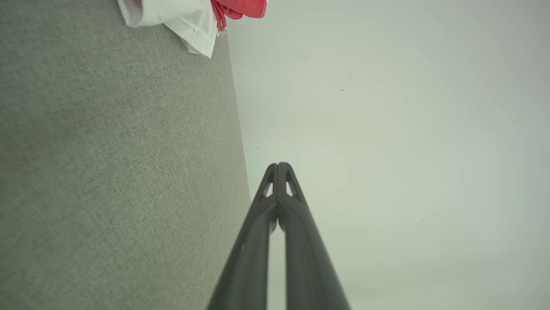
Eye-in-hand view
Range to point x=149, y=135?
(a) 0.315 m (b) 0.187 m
(b) 0.187 m
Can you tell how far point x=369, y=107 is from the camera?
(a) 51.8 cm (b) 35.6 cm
(a) 51.8 cm
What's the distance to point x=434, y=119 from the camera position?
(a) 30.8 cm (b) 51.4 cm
(b) 51.4 cm
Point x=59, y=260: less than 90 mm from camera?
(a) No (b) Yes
(a) No
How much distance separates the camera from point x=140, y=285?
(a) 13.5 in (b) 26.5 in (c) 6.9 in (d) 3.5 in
(c) 6.9 in
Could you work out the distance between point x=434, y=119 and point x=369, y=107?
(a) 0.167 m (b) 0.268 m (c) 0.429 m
(a) 0.167 m
